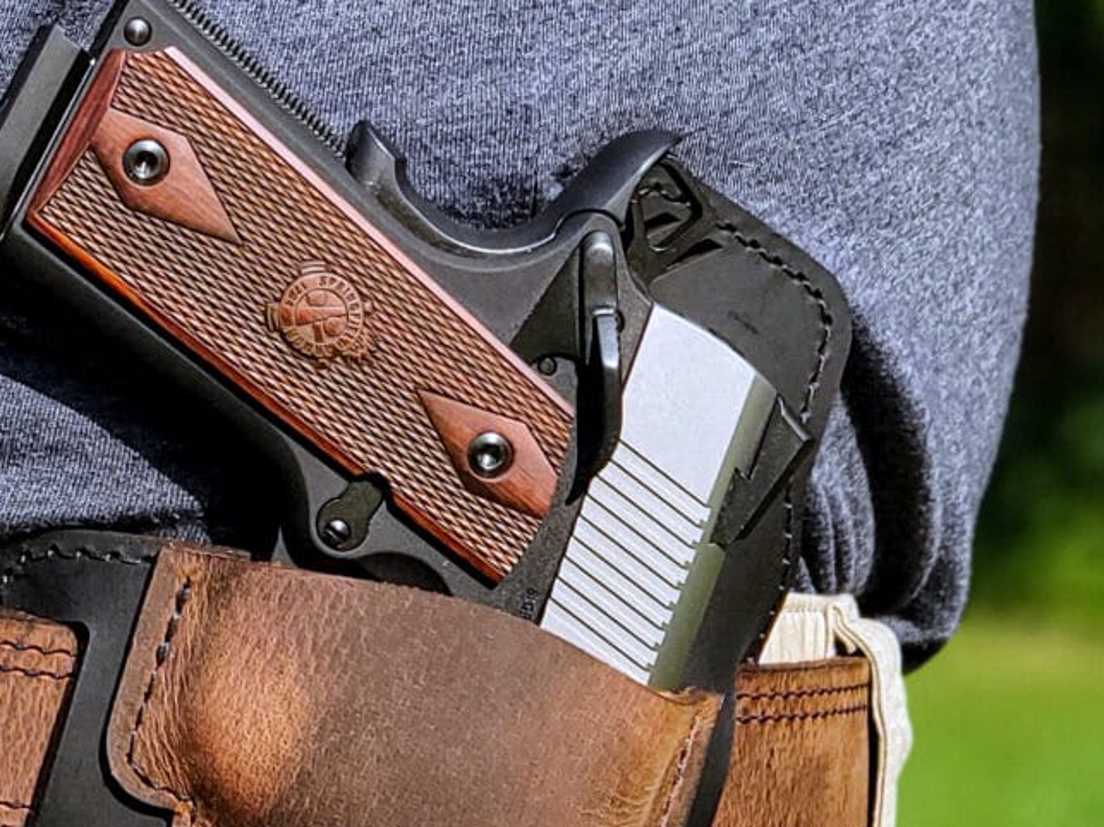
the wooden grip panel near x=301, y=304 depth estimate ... 24.6 inches
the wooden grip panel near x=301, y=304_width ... 1.3 inches
